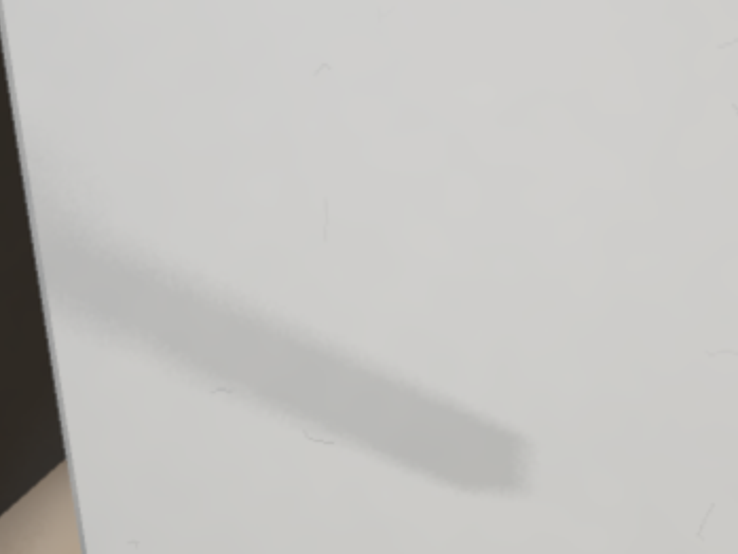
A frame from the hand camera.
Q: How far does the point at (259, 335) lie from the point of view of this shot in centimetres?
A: 13.1
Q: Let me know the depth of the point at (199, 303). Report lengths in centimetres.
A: 13.1
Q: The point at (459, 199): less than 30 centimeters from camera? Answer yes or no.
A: yes
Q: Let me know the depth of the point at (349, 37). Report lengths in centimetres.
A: 12.3
